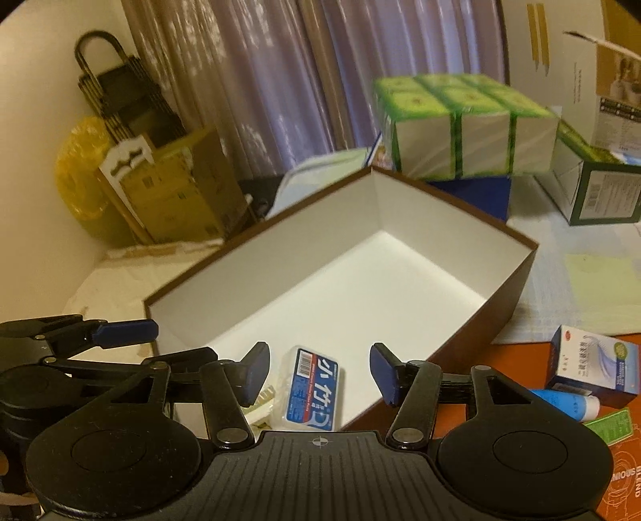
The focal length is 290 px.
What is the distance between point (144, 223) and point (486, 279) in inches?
51.11

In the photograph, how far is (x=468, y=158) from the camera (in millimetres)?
335

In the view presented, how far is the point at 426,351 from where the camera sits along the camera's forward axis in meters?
0.31

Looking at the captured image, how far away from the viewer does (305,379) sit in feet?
0.88

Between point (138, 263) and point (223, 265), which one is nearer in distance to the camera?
point (223, 265)

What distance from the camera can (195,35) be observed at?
1.08 meters

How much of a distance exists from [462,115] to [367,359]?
310 millimetres

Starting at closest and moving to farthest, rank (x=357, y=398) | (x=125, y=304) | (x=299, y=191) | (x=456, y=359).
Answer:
(x=456, y=359), (x=357, y=398), (x=299, y=191), (x=125, y=304)

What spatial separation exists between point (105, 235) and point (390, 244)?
1492 mm

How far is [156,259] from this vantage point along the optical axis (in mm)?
1098

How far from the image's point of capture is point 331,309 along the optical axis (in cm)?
37.9

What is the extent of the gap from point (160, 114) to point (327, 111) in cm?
103.1

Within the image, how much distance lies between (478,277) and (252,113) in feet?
5.00

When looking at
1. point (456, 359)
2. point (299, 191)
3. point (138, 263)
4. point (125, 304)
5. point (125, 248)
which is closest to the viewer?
point (456, 359)

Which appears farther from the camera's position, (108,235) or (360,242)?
(108,235)

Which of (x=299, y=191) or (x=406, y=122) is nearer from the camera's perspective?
(x=406, y=122)

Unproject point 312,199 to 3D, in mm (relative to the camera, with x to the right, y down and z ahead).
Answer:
(-9, -96, 361)

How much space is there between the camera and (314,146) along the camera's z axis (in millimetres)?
1517

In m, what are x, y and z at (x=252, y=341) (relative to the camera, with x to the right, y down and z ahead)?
(-0.086, 0.081, 0.372)

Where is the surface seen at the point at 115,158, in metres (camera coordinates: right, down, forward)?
(-0.911, -0.531, 1.027)

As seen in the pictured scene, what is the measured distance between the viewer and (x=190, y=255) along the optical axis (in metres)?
1.05

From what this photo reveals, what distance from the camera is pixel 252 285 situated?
0.38m

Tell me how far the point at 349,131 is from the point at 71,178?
135.5 cm
